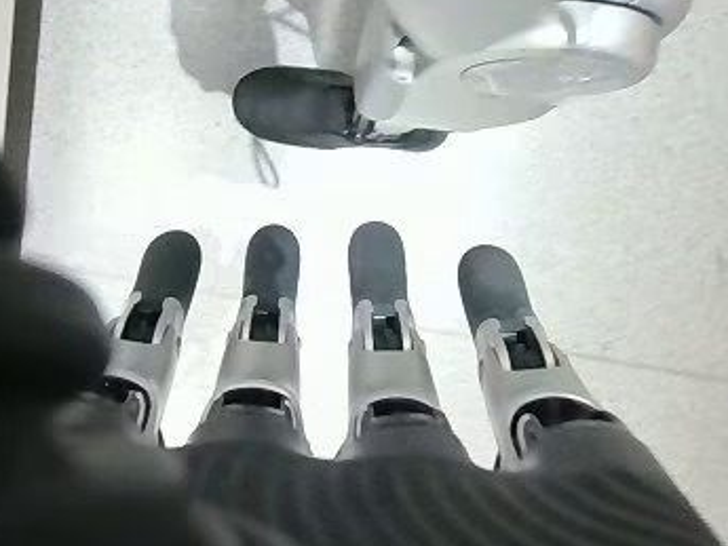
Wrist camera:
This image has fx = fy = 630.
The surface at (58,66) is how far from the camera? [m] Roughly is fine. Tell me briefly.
The surface at (58,66) sits about 0.49 m away.
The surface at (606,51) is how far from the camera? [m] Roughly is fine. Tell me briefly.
The surface at (606,51) sits about 0.23 m away.
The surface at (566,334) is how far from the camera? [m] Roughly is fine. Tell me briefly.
The surface at (566,334) sits about 0.57 m away.
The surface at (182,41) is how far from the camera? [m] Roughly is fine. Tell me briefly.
The surface at (182,41) sits about 0.49 m away.
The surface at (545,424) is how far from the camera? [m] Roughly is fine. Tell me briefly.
The surface at (545,424) sits about 0.09 m away.
